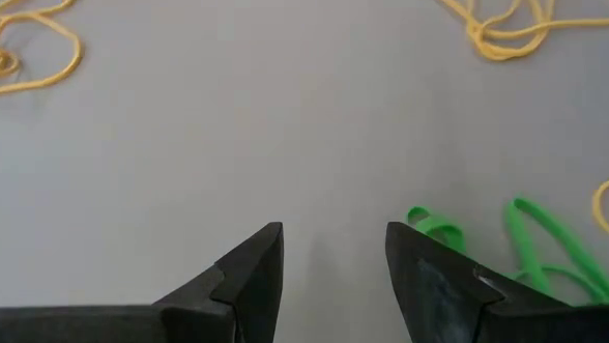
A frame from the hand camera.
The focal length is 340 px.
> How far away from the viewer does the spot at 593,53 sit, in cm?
Close to 17.5 cm.
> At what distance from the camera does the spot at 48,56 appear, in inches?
Its depth is about 8.4 in.
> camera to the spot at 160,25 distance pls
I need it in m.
Its depth is about 0.213 m.
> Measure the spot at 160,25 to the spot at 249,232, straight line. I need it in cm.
roughly 14.8 cm
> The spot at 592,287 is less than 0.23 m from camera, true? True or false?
true
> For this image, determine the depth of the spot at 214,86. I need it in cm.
That's 19.1 cm.
